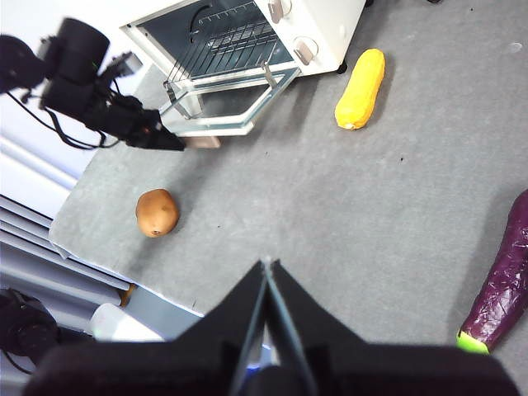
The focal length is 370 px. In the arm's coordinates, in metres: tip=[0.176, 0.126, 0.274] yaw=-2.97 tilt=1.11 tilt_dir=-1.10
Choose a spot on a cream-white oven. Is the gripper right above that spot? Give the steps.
Cream-white oven: pixel (322, 25)
Spot straight below the gripper: (426, 394)
Offset right in the picture ~ -0.007 m
Offset up in the picture ~ 0.416 m
Picture right, in the arm's axes = (cos(yaw), sin(yaw)) = (cos(-2.97), sin(-2.97)) = (-0.985, -0.171)
Picture up, in the arm's axes = (-sin(yaw), cos(yaw)) = (0.171, -0.985)
Move = offset right * picture right + offset up * picture up = -0.007 * (-0.985, -0.171) + 0.416 * (0.171, -0.985) = (0.078, -0.409) m
Goal = tip + move = (0.176, 0.126) + (0.078, -0.409) = (0.254, -0.283) m
Distance to move = sqrt(0.078**2 + (-0.409)**2) = 0.416 m
Lined up (within 0.02 m)? 0.416 >= 0.02, so no
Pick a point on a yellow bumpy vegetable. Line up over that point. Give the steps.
Yellow bumpy vegetable: pixel (361, 88)
Spot straight below the gripper: (426, 394)
Offset right in the picture ~ 0.014 m, after correcting for the viewing angle (in raw pixels, the point is left of the landing spot)
Offset up in the picture ~ 0.344 m
Picture right, in the arm's axes = (cos(yaw), sin(yaw)) = (cos(-2.97), sin(-2.97)) = (-0.985, -0.171)
Picture up, in the arm's axes = (-sin(yaw), cos(yaw)) = (0.171, -0.985)
Move = offset right * picture right + offset up * picture up = 0.014 * (-0.985, -0.171) + 0.344 * (0.171, -0.985) = (0.045, -0.341) m
Goal = tip + move = (0.176, 0.126) + (0.045, -0.341) = (0.221, -0.215) m
Distance to move = sqrt(0.045**2 + (-0.341)**2) = 0.344 m
Already lined up (within 0.02 m)? 0.344 >= 0.02, so no
